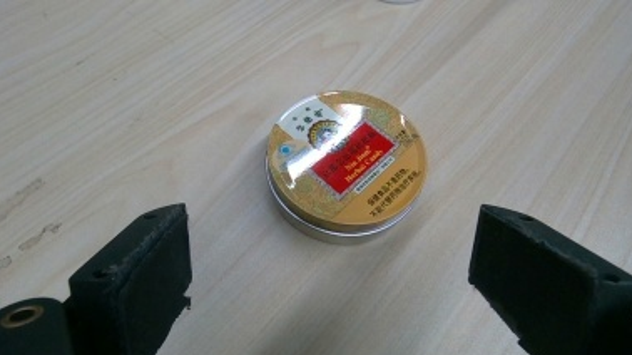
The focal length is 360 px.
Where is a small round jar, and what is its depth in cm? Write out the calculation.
Location: (346, 158)
Endpoints: (277, 198), (416, 129)
Size in the image = √((416 - 277)² + (198 - 129)²) = 155 px
Physical size ≈ 7.1 cm
Distance = focal length · physical size / size in the image = 360 · 7.1 / 155 = 16.5 cm
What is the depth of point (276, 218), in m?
0.168
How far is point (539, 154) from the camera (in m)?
0.188
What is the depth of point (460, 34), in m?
0.228
